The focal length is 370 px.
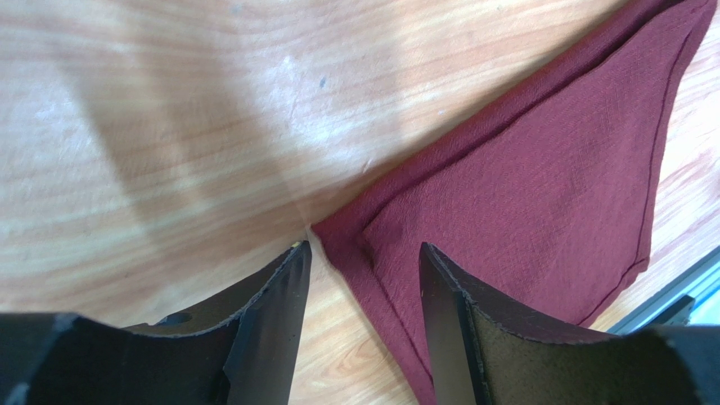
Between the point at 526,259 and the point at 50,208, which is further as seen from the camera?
the point at 526,259

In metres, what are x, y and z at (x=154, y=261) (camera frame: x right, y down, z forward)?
(-0.073, 0.019, 0.125)

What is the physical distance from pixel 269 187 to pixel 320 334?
0.083m

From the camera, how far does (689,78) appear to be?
9.97 inches

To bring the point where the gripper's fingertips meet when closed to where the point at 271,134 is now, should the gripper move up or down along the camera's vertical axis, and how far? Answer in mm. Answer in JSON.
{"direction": "up", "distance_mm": 44}

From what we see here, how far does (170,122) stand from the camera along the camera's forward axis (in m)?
0.111

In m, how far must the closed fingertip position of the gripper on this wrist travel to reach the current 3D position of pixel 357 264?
0.019

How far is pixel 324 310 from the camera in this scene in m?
0.173

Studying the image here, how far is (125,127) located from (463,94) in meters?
0.130

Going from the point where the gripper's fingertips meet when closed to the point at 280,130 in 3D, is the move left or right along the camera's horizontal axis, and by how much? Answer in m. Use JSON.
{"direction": "left", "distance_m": 0.029}

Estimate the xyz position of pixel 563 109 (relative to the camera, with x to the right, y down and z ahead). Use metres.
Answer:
(0.105, -0.051, 0.191)

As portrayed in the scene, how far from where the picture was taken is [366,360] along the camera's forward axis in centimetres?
20.3

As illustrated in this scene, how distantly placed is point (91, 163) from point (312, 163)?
69mm

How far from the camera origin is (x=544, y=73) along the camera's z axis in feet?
0.585

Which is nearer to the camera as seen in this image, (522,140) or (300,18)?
(300,18)

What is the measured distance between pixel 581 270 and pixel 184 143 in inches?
11.28

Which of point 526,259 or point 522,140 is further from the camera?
point 526,259

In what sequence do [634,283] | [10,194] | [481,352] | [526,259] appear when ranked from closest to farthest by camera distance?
[481,352] < [10,194] < [526,259] < [634,283]

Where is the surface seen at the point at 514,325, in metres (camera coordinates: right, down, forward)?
(0.030, 0.024, 0.072)

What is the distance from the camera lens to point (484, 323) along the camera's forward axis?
0.074 meters

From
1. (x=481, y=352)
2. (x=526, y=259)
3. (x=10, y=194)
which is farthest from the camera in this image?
(x=526, y=259)

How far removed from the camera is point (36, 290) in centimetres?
11.1

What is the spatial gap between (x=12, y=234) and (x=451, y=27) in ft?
0.534

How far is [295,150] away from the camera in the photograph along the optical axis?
0.440 ft

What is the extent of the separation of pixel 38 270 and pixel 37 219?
1.7 cm

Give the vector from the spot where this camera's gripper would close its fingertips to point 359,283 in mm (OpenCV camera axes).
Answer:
(-2, 17, 22)

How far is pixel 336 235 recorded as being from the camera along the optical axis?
15.6 centimetres
